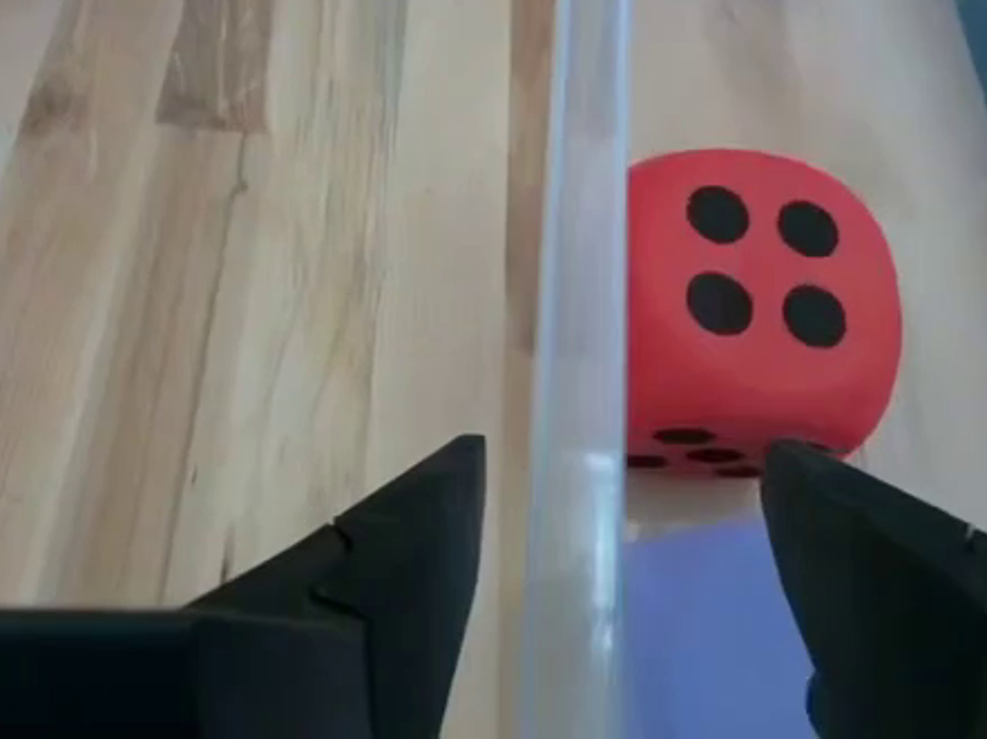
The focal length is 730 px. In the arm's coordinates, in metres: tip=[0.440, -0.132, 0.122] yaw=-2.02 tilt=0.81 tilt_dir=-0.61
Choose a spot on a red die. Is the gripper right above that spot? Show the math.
Red die: at (758, 302)
Going straight down, the gripper lands at: (518, 575)
Offset right in the picture: about 0.047 m
Offset up in the picture: about 0.055 m
Picture right, in the arm's axes = (cos(yaw), sin(yaw)) = (cos(-2.02), sin(-2.02)) = (-0.434, -0.901)
Picture up, in the arm's axes = (-sin(yaw), cos(yaw)) = (0.901, -0.434)
Move = offset right * picture right + offset up * picture up = 0.047 * (-0.434, -0.901) + 0.055 * (0.901, -0.434) = (0.029, -0.066) m
New position = tip + move = (0.440, -0.132) + (0.029, -0.066) = (0.469, -0.198) m
Length of the move = sqrt(0.029^2 + (-0.066)^2) = 0.072 m
Lined up (within 0.02 m)? 0.072 >= 0.02, so no
